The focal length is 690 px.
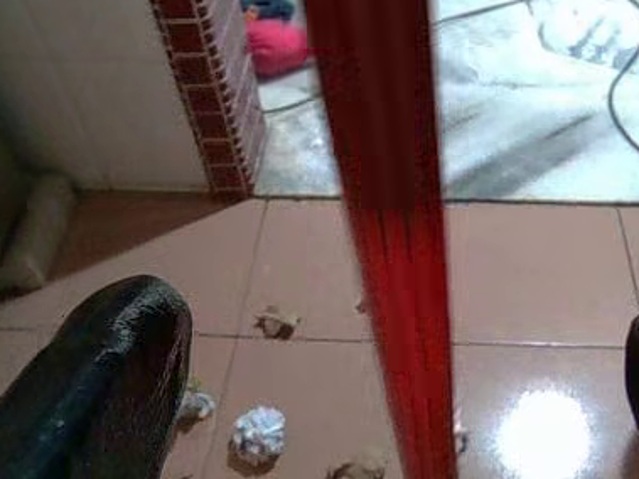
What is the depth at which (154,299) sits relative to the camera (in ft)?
0.302

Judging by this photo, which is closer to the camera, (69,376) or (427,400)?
(69,376)

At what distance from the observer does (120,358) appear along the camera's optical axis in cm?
7.6

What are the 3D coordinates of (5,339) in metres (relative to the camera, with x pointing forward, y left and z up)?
(1.019, 0.454, -0.147)

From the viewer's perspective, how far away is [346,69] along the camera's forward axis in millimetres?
109

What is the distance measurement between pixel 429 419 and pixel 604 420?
743 mm

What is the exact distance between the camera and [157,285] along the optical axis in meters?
0.096

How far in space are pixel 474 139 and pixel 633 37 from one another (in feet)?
1.483

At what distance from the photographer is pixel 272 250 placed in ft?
3.565

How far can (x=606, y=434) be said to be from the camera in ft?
2.734

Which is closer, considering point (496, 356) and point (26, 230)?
point (496, 356)

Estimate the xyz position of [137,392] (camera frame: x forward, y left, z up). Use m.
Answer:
(0.079, 0.021, -0.018)

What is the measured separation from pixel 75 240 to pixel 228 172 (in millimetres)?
272

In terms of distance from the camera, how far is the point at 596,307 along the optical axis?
953 mm

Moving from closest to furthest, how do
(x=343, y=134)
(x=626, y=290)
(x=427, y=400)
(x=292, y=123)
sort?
(x=343, y=134)
(x=427, y=400)
(x=626, y=290)
(x=292, y=123)

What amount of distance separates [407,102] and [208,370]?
2.887 ft

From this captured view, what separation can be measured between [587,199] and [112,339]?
1.112m

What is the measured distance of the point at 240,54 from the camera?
3.643 feet

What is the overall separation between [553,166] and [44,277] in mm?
839

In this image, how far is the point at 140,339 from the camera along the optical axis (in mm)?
83

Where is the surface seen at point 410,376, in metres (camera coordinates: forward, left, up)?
(0.184, -0.025, -0.037)

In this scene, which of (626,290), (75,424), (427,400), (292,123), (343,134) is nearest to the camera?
(75,424)

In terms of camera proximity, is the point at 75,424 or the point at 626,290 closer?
the point at 75,424
